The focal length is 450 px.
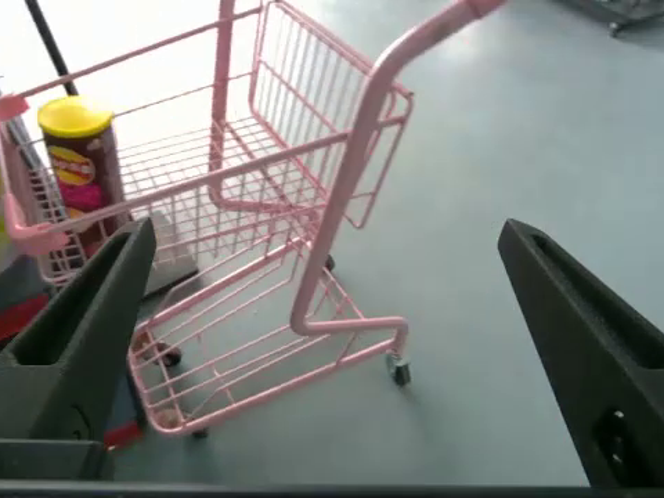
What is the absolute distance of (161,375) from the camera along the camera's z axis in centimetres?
105.4

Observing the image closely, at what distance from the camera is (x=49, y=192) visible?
0.573 metres

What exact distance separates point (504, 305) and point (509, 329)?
80 millimetres

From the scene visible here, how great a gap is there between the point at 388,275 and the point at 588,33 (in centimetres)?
195.5

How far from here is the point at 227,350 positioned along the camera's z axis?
1.130 m

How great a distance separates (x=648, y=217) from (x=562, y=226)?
299mm

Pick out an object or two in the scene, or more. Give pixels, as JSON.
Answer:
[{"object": "cart", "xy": [306, 165]}]

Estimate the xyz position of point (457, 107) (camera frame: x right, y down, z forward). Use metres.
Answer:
(0.508, -0.582, 1.920)

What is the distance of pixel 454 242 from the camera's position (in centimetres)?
144.2

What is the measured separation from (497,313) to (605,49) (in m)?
1.777

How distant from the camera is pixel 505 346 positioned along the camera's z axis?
1217 millimetres

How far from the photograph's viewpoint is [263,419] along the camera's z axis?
1.035 meters

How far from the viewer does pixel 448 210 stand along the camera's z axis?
153.0cm

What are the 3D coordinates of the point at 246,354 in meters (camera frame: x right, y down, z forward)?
(-0.214, 0.265, 1.120)

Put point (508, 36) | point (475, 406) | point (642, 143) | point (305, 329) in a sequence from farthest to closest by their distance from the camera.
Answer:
point (508, 36), point (642, 143), point (475, 406), point (305, 329)

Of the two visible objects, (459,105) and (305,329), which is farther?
(459,105)

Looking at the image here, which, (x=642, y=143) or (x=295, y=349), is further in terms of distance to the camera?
(x=642, y=143)

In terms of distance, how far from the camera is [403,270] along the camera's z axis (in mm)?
1359
